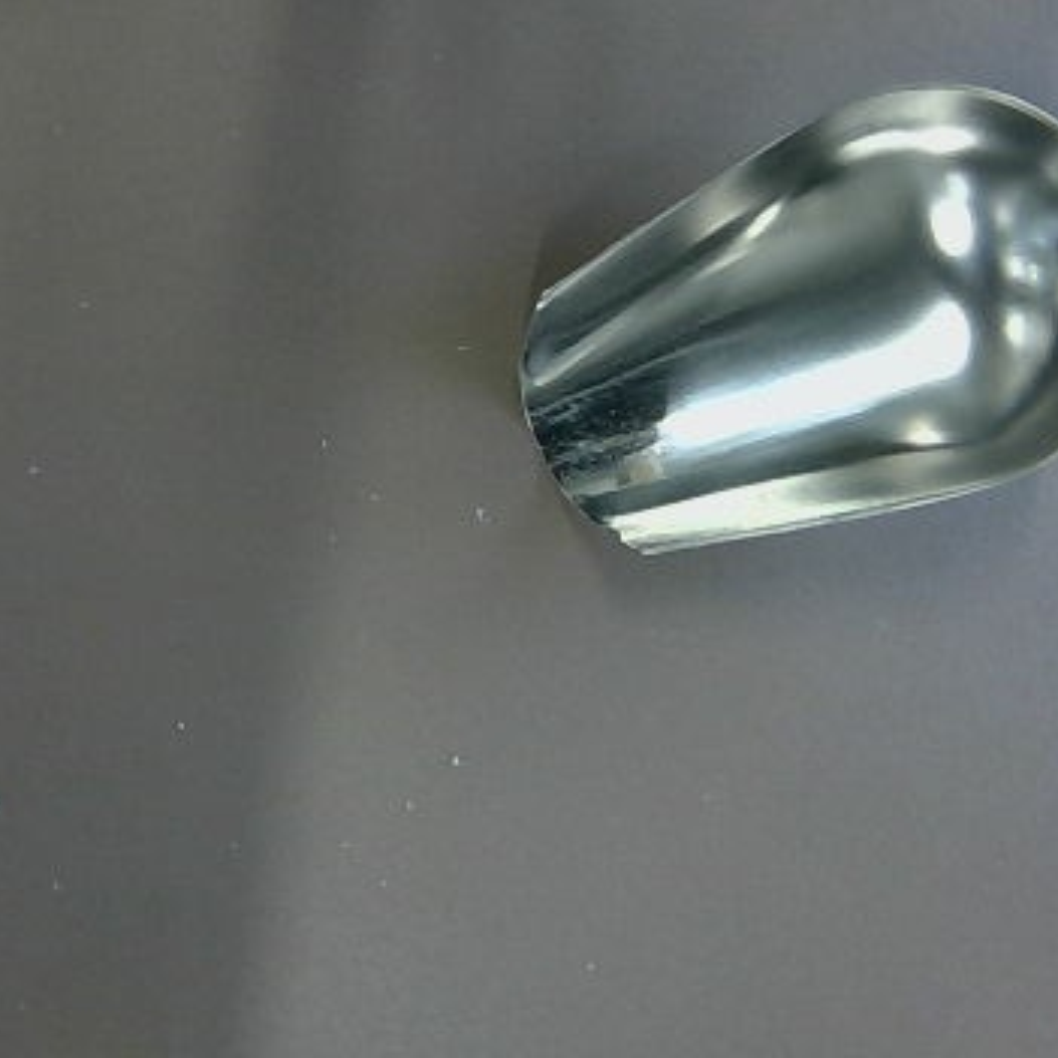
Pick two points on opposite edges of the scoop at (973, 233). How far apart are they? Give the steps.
Real span ≈ 9.1 cm
Opposite edges: (932, 90), (1039, 464)
Span in the image = √((1039 - 932)² + (464 - 90)²) = 389 px
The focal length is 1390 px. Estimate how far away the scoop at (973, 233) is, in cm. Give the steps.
Distance from the camera = focal length × real span / span in the image = 1390 × 9.1 / 389 = 32.5 cm
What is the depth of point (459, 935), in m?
0.35
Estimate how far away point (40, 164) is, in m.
0.36
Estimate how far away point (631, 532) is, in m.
0.35
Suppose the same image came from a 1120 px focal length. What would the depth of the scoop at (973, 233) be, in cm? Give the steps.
Distance from the camera = focal length × real span / span in the image = 1120 × 9.1 / 389 = 26.2 cm
